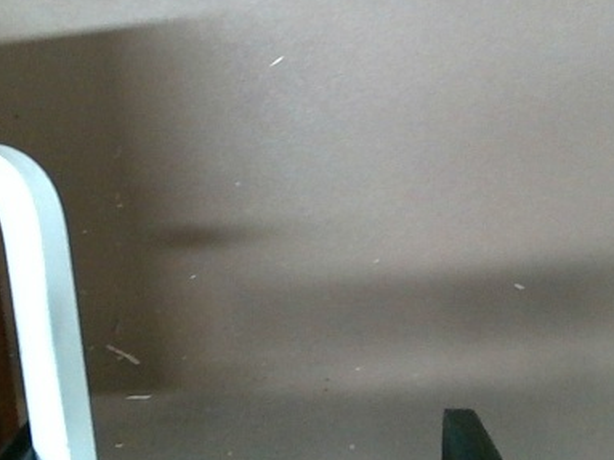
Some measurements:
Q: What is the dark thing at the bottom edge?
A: A black tapered piece, likely a gripper finger.
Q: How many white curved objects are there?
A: Just one.
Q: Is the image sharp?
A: No, the image is soft and somewhat blurry.
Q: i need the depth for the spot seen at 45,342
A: About 12.4 cm.
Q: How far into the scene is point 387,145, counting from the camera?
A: About 26.8 cm.
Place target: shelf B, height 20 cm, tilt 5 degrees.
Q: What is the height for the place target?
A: The place target's height is 20 cm.
